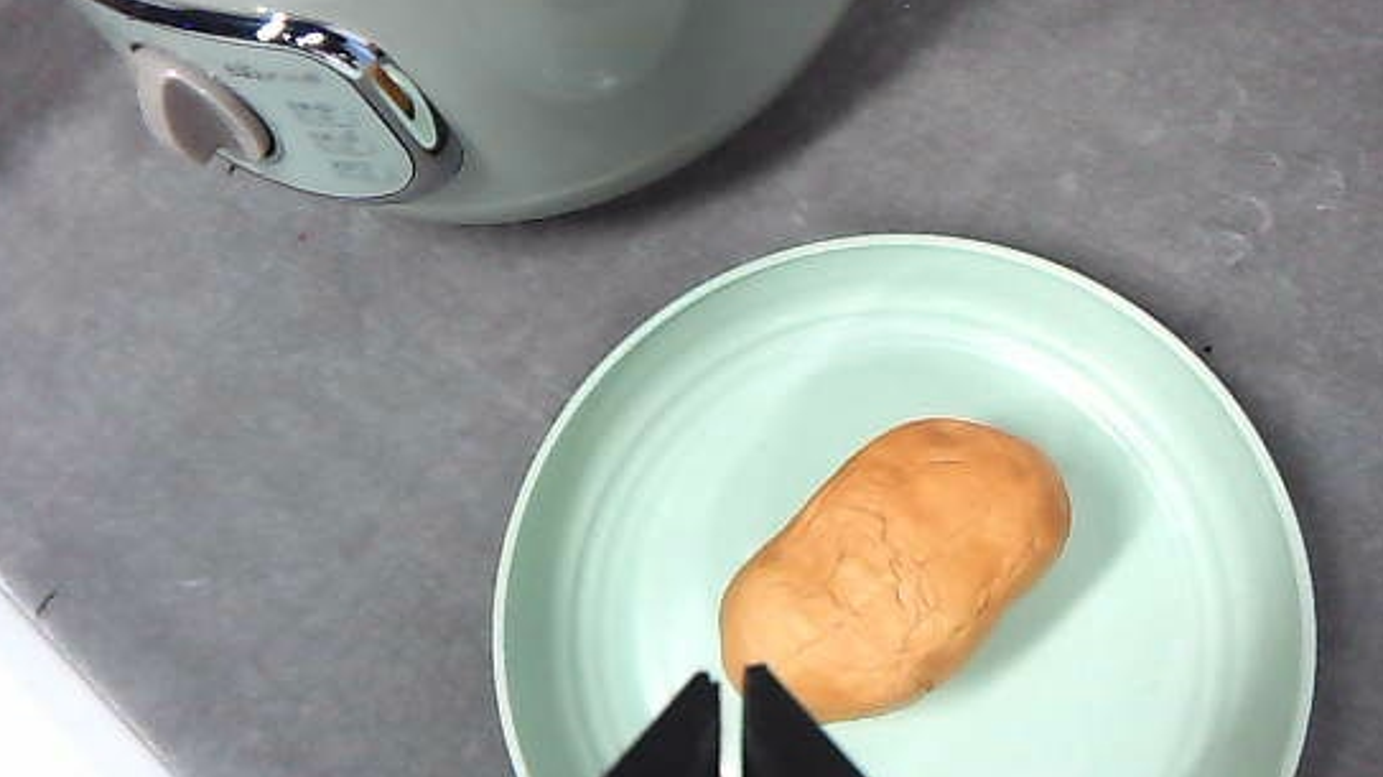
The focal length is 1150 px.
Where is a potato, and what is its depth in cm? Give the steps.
Pixel: (900, 564)
Endpoints: (814, 494), (972, 653)
Size in the image = sqrt((972 - 814)**2 + (653 - 494)**2) = 224 px
Physical size ~ 5.0 cm
Distance = focal length * physical size / size in the image = 1150 * 5.0 / 224 = 25.7 cm
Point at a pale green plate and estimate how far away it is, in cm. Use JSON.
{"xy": [1099, 768], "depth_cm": 28.2}
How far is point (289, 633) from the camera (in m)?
0.343
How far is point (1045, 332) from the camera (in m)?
0.310
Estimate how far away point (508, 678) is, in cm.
29.8
